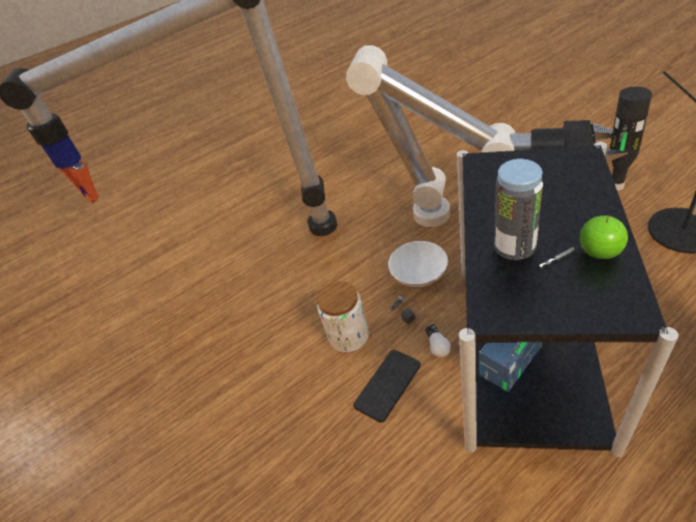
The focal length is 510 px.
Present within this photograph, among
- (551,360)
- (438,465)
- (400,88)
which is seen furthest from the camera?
(400,88)

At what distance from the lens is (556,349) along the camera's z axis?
97.1 centimetres

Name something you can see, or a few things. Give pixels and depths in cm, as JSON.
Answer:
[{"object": "jar", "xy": [517, 208], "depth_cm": 65.7}, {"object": "phone", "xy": [386, 385], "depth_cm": 100.1}, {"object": "bottle", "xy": [629, 128], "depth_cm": 99.7}, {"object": "bulb", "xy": [437, 341], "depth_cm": 101.1}]

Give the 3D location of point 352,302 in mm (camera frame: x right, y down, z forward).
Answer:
(11, 83, 998)

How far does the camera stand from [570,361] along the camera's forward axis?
94.7 centimetres

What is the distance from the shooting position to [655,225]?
1.151 metres

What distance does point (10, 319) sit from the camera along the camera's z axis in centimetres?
136.0

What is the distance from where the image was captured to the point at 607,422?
854 millimetres

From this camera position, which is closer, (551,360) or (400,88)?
(551,360)

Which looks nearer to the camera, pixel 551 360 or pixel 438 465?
pixel 438 465

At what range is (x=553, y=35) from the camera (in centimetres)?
195.5

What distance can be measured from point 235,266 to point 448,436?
709 mm

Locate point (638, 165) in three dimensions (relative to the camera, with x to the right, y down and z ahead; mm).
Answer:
(793, -261, 1331)

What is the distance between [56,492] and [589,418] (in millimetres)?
989

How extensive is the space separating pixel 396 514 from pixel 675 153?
3.928 ft

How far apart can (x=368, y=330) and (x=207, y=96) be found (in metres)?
1.422

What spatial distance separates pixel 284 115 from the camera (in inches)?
44.38

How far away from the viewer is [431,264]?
3.976 feet
